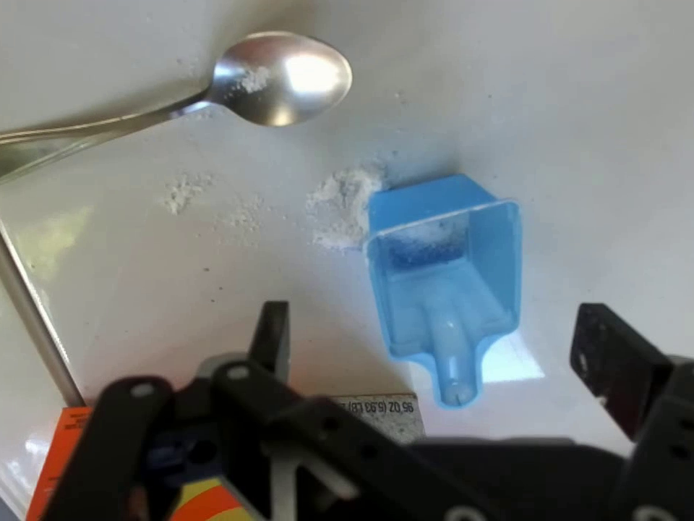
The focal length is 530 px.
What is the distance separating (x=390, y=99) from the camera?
0.713 ft

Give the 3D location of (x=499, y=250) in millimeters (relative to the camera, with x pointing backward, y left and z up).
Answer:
(-235, -67, 5)

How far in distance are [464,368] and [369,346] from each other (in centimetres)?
7.5

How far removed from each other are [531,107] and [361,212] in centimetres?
8.6

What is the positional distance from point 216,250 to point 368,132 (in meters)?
0.093

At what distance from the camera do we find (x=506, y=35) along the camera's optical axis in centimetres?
20.8

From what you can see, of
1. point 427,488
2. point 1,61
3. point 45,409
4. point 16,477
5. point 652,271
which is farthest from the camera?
point 16,477

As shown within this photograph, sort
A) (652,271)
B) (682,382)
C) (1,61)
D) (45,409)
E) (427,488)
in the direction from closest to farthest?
1. (427,488)
2. (682,382)
3. (1,61)
4. (652,271)
5. (45,409)

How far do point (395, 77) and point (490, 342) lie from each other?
0.406ft

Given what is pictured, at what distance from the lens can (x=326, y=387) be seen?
0.333m

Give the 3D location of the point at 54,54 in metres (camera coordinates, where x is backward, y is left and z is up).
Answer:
(-0.192, 0.108, 0.076)

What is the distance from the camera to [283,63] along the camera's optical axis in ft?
0.630

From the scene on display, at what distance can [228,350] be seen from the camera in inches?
11.96

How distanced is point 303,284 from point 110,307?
10.2 cm

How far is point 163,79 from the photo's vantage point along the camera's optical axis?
0.664ft

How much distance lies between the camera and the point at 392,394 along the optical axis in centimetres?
34.0

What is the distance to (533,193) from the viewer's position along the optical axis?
0.839 feet

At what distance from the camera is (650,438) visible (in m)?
0.090

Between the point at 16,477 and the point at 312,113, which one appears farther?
the point at 16,477

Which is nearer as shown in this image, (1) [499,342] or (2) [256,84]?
(2) [256,84]

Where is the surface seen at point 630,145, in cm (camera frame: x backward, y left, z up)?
(-24.6, -12.9, 5.3)

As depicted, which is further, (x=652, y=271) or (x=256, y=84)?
(x=652, y=271)

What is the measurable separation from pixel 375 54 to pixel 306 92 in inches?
1.28
